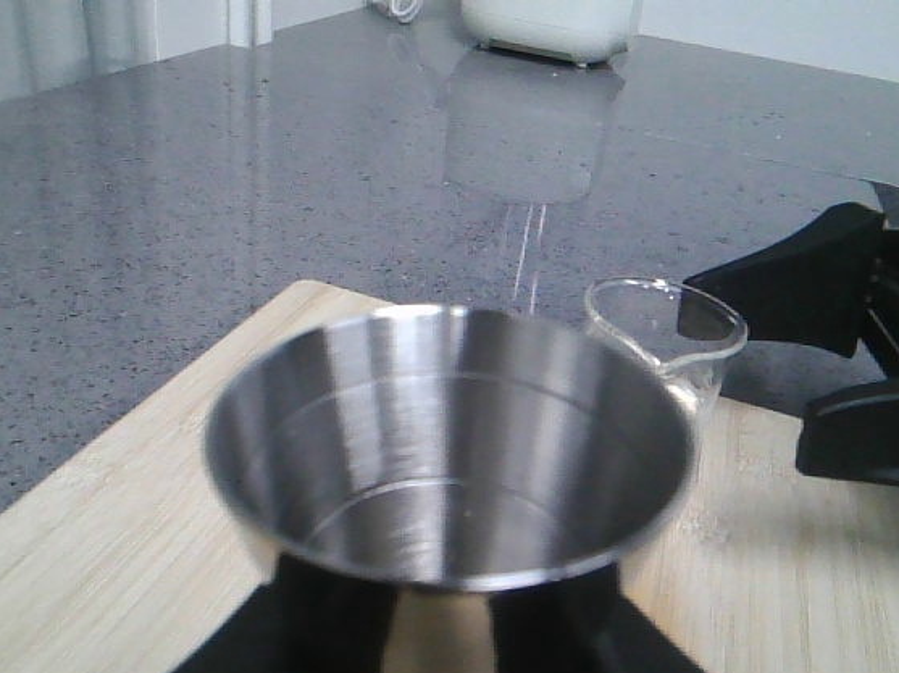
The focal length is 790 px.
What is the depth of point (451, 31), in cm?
102.9
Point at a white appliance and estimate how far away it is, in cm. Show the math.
Position in the image: (575, 31)
Endpoints: (472, 32), (635, 32)
Span in pixels = 635 − 472 = 163 px
True span ≈ 18.7 cm
Distance from the camera = focal length × true span / span in pixels = 790 × 18.7 / 163 = 90.6 cm
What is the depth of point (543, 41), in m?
0.906
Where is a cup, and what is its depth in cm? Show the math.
Position in the image: (680, 330)
Endpoints: (608, 280), (725, 372)
Span in pixels = √((725 − 608)² + (372 − 280)²) = 149 px
True span ≈ 4.7 cm
Distance from the camera = focal length × true span / span in pixels = 790 × 4.7 / 149 = 24.9 cm
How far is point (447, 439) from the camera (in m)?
0.101
